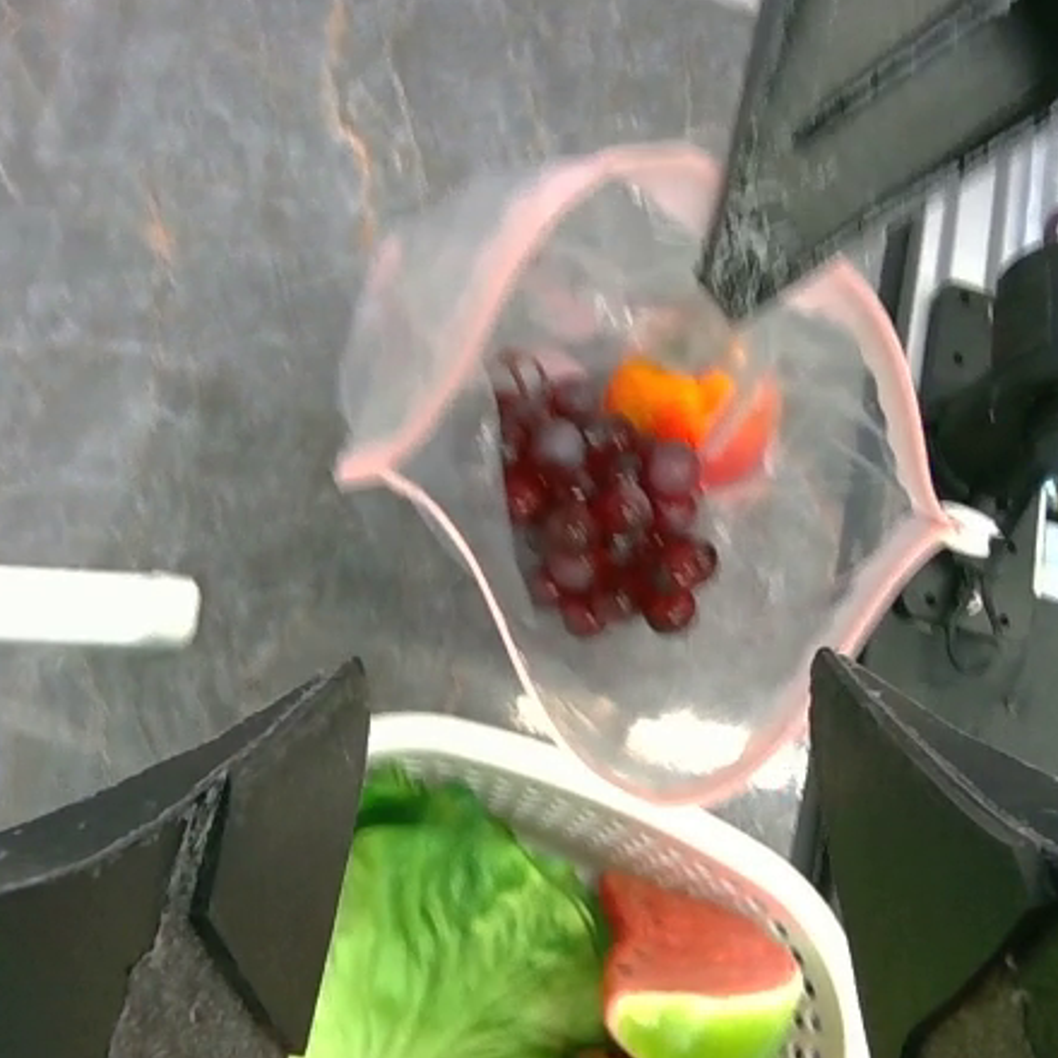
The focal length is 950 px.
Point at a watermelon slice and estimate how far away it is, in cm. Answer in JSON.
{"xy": [705, 991], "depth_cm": 26.4}
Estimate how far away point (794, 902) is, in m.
0.335
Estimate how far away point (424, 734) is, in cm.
33.0
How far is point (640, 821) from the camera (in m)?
0.335
